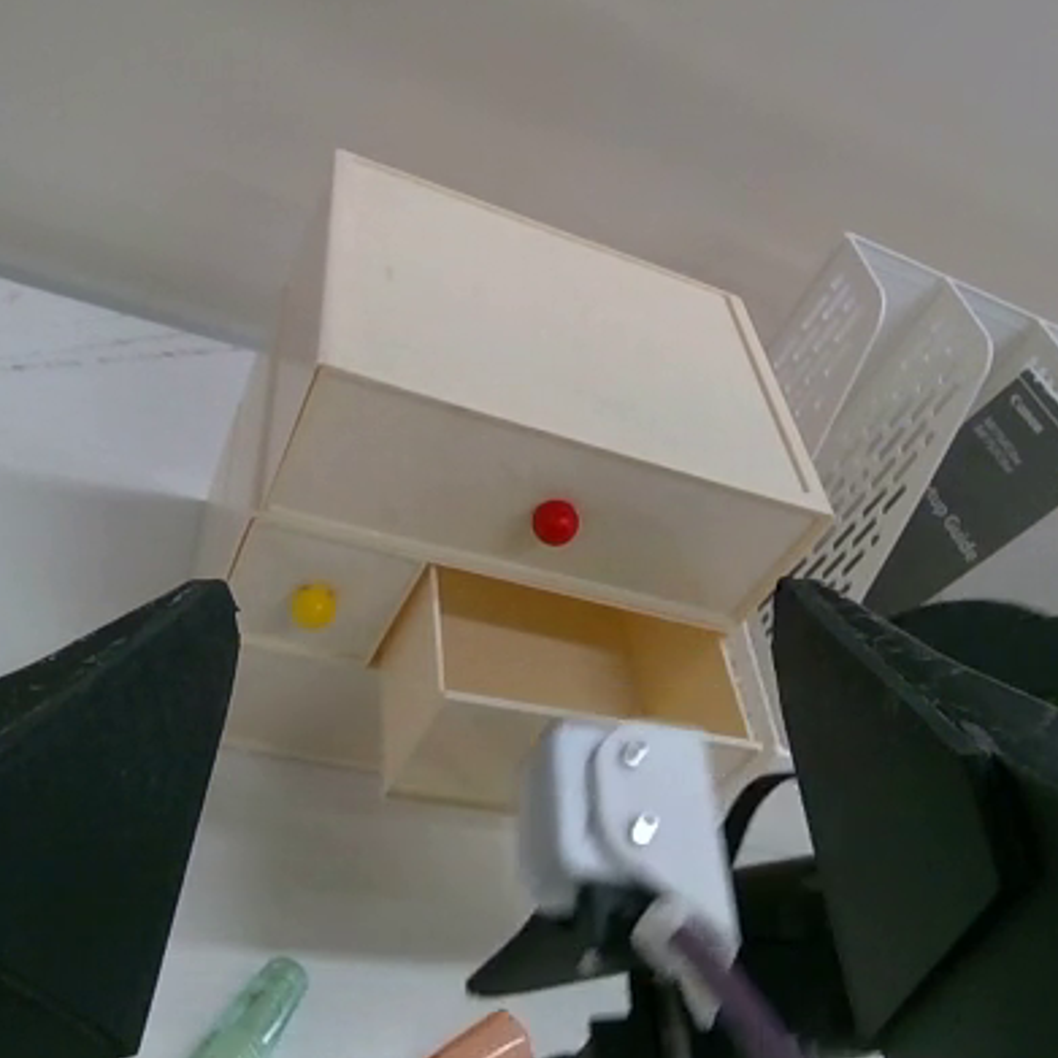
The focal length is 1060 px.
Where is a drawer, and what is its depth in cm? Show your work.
Pixel: (485, 661)
Opposite edges: (383, 676), (750, 731)
Size in the image = √((750 − 383)² + (731 − 676)²) = 371 px
Real size ≈ 16.4 cm
Depth = focal length × real size ÷ size in the image = 1060 × 16.4 ÷ 371 = 46.9 cm
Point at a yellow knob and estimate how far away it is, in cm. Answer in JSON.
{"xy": [309, 604], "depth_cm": 44.8}
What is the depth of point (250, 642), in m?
0.461
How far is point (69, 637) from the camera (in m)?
0.526
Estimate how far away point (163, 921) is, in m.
0.122
